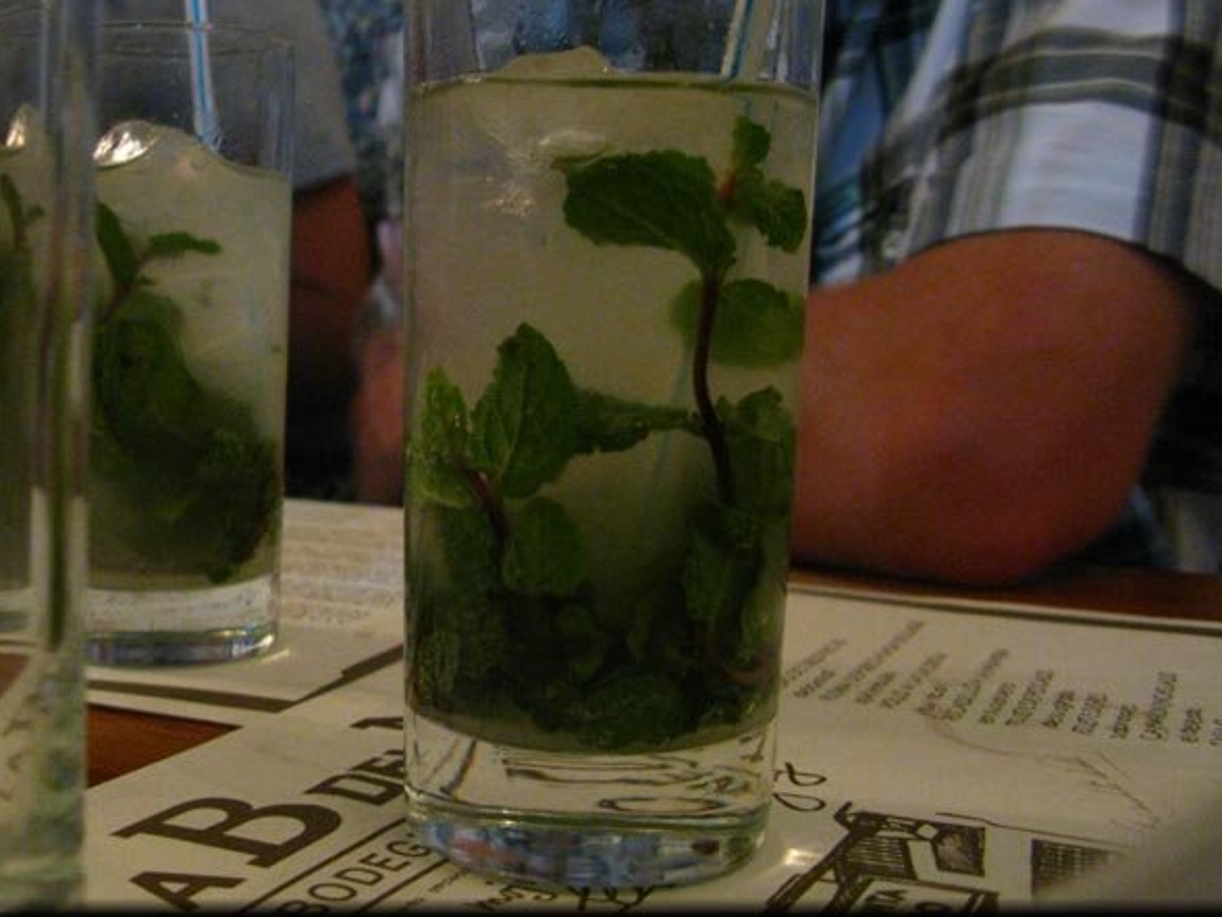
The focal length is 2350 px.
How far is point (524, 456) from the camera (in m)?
0.355
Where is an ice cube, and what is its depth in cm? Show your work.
Pixel: (558, 65)
Edge pixels: (495, 73), (607, 61)
Size in the image = sqrt((607 - 495)^2 + (73 - 61)^2) = 113 px
Physical size: about 1.7 cm
Distance = focal length * physical size / size in the image = 2350 * 1.7 / 113 = 35.4 cm
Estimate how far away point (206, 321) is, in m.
0.513
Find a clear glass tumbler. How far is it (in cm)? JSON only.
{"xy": [605, 369], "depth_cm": 35.6}
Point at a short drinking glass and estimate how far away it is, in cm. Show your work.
Pixel: (144, 335)
Edge pixels: (138, 23), (156, 660)
Size in the image = sqrt((156 - 138)^2 + (660 - 23)^2) = 637 px
Physical size: about 13.7 cm
Distance = focal length * physical size / size in the image = 2350 * 13.7 / 637 = 50.5 cm
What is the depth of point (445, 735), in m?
0.364
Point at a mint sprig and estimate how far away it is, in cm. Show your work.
Pixel: (539, 431)
Edge pixels: (539, 724), (745, 119)
Size in the image = sqrt((745 - 539)^2 + (724 - 119)^2) = 639 px
Physical size: about 9.7 cm
Distance = focal length * physical size / size in the image = 2350 * 9.7 / 639 = 35.7 cm
